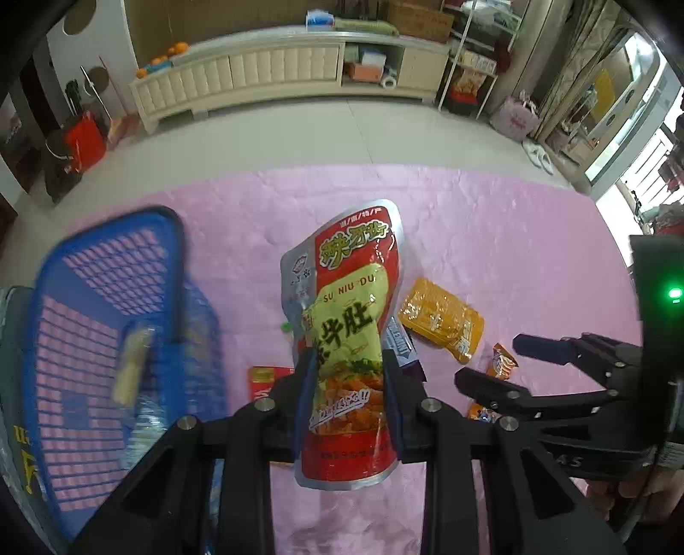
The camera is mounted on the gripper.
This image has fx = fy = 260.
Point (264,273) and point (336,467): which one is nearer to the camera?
Point (336,467).

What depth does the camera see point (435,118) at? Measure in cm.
119 centimetres.

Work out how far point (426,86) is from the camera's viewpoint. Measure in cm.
113 centimetres.

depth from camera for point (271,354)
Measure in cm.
22 centimetres.

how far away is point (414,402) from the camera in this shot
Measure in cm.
8 centimetres.

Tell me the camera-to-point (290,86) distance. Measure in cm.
103 centimetres.

